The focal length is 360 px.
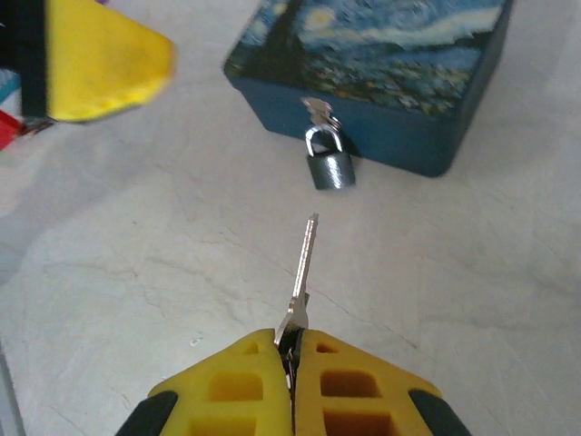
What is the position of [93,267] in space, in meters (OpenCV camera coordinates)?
(-0.184, 0.046, 0.340)

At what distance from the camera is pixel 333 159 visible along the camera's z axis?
0.26 metres

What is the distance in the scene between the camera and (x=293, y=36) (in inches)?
9.97

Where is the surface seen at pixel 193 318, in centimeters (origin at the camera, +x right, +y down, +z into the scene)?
(-7.3, 7.8, 28.1)

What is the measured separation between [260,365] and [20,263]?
41.5 cm

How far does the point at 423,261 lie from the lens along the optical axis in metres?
0.24

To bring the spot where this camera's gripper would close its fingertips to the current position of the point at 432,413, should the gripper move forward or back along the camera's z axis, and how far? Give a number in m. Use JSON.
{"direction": "back", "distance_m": 0.037}

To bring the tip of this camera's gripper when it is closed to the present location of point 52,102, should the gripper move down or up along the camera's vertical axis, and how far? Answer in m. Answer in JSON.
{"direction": "up", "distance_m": 0.087}

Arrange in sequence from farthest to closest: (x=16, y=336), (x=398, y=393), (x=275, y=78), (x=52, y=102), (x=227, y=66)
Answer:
(x=16, y=336), (x=227, y=66), (x=275, y=78), (x=52, y=102), (x=398, y=393)

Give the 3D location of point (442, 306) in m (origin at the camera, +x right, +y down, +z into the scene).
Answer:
(0.098, 0.055, 0.223)

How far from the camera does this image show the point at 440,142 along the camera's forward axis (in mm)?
212

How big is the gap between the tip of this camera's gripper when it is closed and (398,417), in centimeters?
4.0

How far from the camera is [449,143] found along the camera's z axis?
0.21 m

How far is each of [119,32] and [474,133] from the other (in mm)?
235

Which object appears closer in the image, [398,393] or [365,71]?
[398,393]

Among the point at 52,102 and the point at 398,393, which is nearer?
the point at 398,393

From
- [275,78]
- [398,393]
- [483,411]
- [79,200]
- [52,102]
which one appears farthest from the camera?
[79,200]

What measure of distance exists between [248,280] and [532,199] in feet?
0.67

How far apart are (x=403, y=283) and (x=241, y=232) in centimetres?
13.3

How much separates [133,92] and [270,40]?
5.53 inches

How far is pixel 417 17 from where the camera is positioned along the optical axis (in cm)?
22.1

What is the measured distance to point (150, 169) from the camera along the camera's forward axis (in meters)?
0.36

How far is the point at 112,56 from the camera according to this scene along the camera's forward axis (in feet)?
0.50

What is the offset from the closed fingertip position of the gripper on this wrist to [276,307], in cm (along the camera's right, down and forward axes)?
(-0.9, 2.9, 16.8)

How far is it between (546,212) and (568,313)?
0.205ft

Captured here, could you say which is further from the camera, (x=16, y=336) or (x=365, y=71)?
(x=16, y=336)

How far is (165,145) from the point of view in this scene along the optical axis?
1.211 feet
